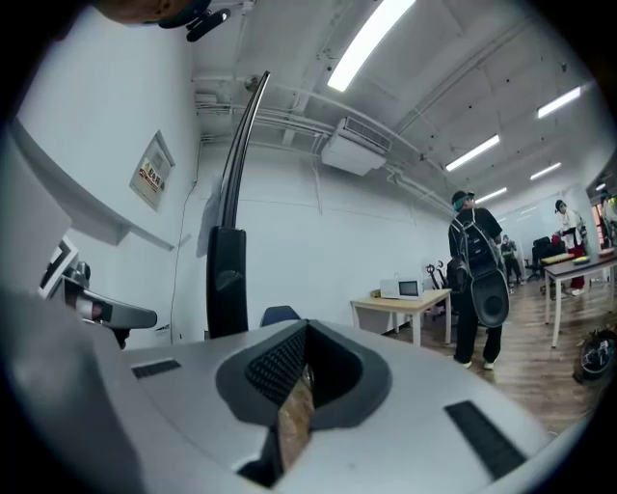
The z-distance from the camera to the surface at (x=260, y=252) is 68 inches.
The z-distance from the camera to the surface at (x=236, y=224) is 66 inches.
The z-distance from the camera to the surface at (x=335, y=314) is 75 inches.
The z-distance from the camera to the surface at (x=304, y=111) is 65 inches.
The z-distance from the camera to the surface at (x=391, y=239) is 105 inches.
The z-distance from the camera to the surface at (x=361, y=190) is 104 inches.
